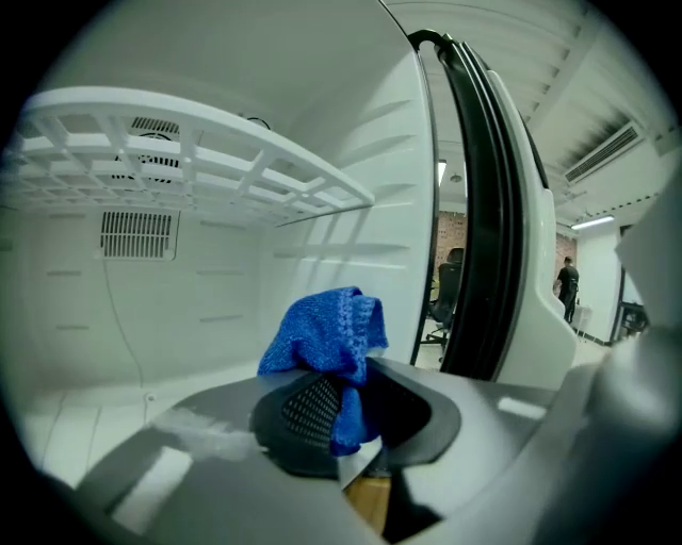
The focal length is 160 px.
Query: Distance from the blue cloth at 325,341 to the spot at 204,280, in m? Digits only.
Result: 0.183
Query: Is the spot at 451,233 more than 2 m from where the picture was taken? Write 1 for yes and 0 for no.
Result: 1
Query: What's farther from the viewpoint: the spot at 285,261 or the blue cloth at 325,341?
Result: spot at 285,261
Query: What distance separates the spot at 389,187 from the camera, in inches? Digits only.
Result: 3.9
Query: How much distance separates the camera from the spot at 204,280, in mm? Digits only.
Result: 159
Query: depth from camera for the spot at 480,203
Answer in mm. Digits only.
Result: 72
